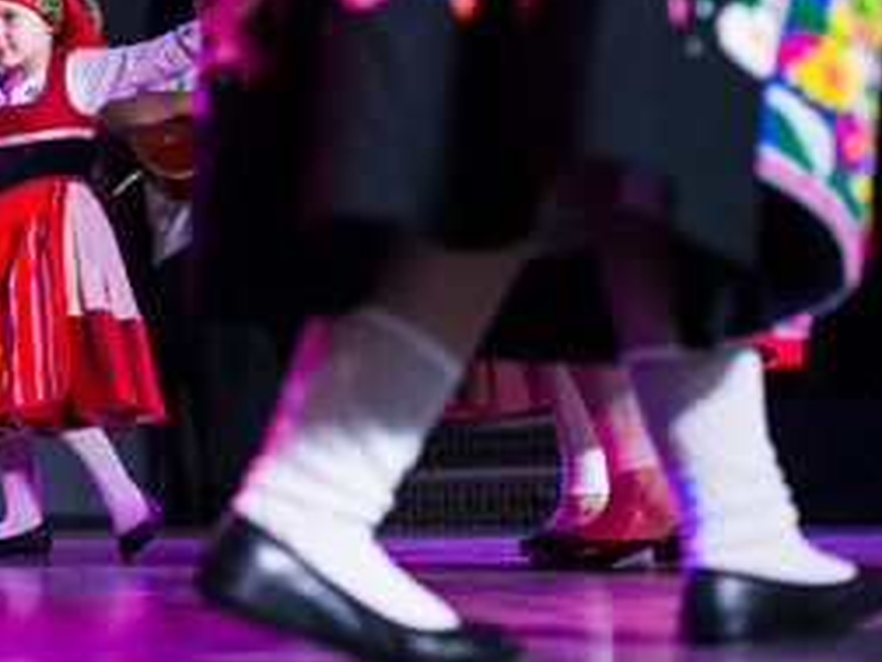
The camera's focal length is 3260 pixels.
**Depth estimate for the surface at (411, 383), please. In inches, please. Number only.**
97.9

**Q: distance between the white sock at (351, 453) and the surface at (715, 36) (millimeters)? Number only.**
420

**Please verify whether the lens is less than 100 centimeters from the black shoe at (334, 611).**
no

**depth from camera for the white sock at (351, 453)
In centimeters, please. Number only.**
248.0

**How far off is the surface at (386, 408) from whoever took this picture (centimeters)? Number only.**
248.2

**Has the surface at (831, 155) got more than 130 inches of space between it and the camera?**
no

